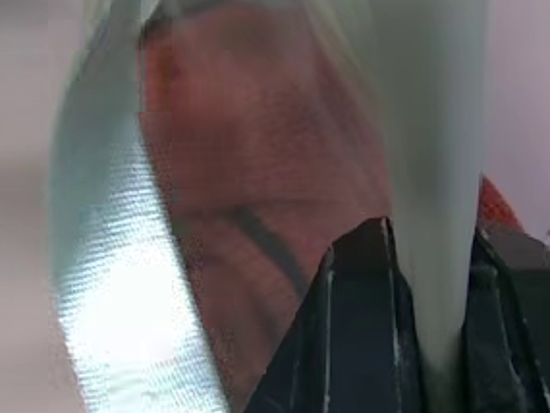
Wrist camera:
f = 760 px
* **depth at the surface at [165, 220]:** 4.6 inches
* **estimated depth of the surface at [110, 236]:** 4.5 inches
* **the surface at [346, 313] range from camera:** 2.7 inches
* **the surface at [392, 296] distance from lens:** 2.8 inches
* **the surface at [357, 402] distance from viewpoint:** 2.4 inches
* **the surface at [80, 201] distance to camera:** 4.6 inches
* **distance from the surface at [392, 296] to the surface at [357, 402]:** 0.5 inches
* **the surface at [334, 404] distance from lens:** 2.4 inches
